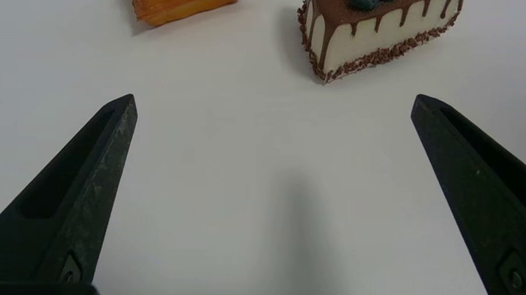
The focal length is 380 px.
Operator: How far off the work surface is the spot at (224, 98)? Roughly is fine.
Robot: 0 cm.
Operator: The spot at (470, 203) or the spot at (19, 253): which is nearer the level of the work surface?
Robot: The spot at (470, 203).
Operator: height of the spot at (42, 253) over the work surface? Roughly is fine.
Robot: 11 cm.
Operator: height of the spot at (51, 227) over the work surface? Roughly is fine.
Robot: 11 cm.
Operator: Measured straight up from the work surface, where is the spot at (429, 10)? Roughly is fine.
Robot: 3 cm.
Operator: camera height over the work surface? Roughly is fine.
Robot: 17 cm.
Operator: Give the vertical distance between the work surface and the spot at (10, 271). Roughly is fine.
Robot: 11 cm.
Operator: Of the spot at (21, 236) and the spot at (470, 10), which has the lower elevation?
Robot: The spot at (470, 10).
